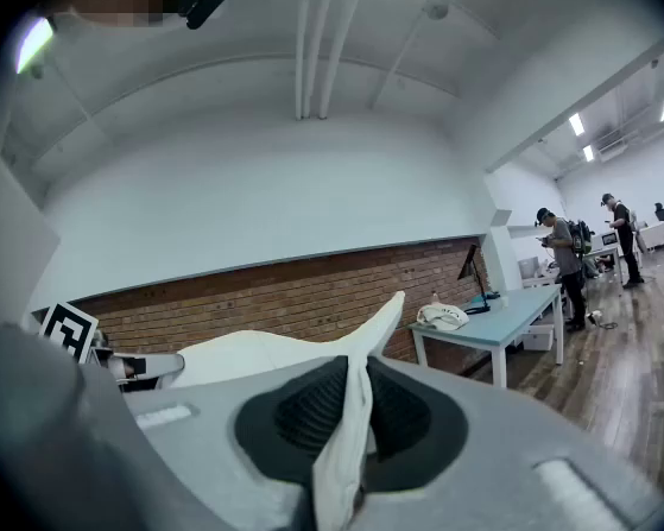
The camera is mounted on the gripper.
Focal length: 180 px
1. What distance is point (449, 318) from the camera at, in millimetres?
967
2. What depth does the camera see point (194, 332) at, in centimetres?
109.4
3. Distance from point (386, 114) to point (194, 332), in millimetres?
2827
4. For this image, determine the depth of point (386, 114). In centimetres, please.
169.5
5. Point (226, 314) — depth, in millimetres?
1164
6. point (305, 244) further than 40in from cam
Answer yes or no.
yes
